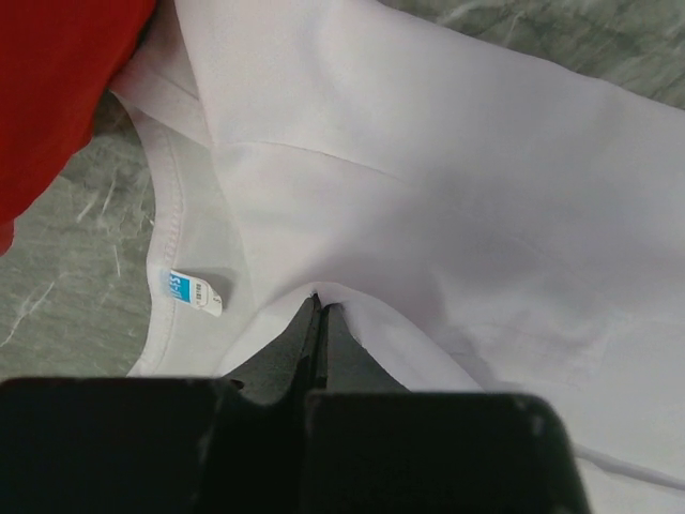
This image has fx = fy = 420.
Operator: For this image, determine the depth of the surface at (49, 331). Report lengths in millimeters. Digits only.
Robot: 248
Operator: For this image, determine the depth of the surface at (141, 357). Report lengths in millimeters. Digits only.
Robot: 246
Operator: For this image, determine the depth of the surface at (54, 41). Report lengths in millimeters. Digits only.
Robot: 97
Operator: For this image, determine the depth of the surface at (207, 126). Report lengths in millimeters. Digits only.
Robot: 159
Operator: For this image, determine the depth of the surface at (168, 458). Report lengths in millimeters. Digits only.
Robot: 30
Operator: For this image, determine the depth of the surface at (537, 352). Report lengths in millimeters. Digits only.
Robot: 199
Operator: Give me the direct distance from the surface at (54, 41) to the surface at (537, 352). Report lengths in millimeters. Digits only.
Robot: 213
